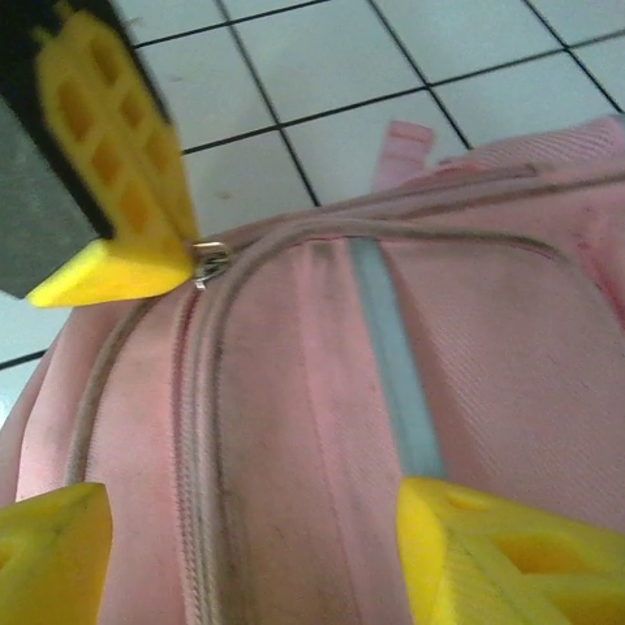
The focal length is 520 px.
- alignment offset from the gripper's centerline to the bag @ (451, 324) (cm; count right and down as positive): (6, 0)
- the metal zipper slider from gripper fingertips (cm): 7
- the bag camera range (cm): 15
